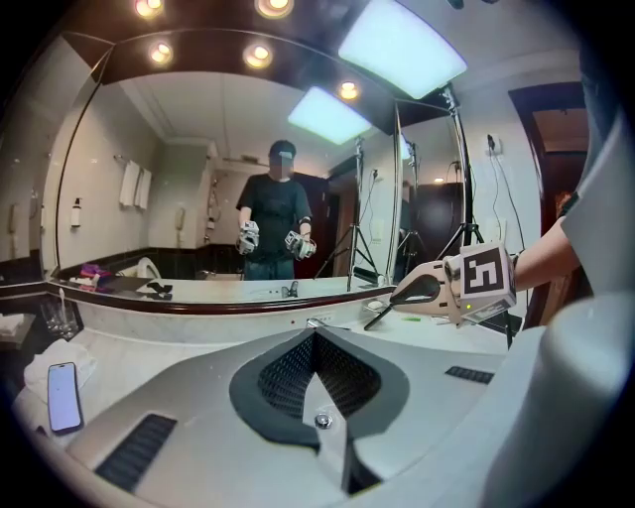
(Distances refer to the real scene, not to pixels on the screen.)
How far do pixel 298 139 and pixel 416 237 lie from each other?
166.6cm

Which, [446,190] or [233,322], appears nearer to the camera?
[233,322]

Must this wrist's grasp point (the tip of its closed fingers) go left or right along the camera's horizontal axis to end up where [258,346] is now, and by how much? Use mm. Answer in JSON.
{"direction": "left", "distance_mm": 41}

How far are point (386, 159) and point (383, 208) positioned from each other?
1.298 feet

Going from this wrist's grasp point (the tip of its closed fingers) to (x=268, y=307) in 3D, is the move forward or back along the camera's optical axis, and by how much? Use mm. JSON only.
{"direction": "forward", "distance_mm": 288}

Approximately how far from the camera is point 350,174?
6.771ft

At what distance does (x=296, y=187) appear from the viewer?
3.474 feet

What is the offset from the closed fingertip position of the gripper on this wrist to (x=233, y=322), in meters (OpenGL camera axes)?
(-0.229, -0.143, -0.252)

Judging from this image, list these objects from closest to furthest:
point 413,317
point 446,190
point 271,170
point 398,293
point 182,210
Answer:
point 398,293, point 413,317, point 446,190, point 271,170, point 182,210

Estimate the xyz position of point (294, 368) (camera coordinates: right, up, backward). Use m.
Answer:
(-0.012, -0.071, -0.077)

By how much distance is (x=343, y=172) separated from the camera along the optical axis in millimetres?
2091

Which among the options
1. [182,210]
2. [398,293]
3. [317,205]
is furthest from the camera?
[317,205]

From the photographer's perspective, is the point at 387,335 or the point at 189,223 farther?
the point at 189,223

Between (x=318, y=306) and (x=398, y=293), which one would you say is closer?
(x=398, y=293)

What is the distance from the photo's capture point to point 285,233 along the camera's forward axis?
42.05 inches

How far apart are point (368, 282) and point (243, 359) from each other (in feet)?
3.647

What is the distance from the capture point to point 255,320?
15.32 inches

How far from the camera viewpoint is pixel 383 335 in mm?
466

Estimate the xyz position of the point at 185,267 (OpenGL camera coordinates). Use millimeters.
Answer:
(-1440, -172, -1369)

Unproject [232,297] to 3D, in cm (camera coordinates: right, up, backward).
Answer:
(-40.9, -22.8, -68.6)

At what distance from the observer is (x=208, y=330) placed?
1.094 ft

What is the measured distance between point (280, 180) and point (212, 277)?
170.9 centimetres

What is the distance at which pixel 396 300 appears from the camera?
246 millimetres

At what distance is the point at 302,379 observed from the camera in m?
0.082

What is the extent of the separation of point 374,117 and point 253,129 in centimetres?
131.1

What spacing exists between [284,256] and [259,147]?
1545mm

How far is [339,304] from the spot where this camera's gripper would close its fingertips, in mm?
428
